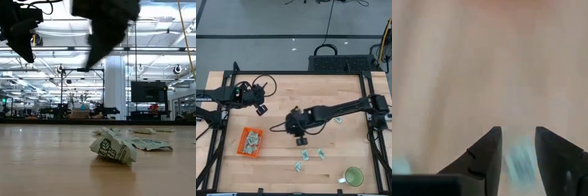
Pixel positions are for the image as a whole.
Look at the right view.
<question>Where along the depth axis is the point at (470, 98), counting from the camera?</question>
<answer>21.6 cm</answer>
<question>i need the depth for the point at (465, 87)</question>
<answer>21.8 cm</answer>
<question>Find the distance between the blurred packet located at (519, 163) and the camera.</question>
<answer>20.6 cm</answer>
<question>does the point at (530, 107) exceed 11 cm in distance from the camera</question>
<answer>yes</answer>
<question>Estimate, in the real 3D scene, the distance from the point at (530, 107) to the blurred packet located at (519, 163).</question>
<answer>6.1 cm</answer>
<question>distance camera the point at (480, 43)</question>
<answer>22.4 cm</answer>
<question>How far does the camera sit from the point at (515, 79)?</question>
<answer>22.0 cm</answer>
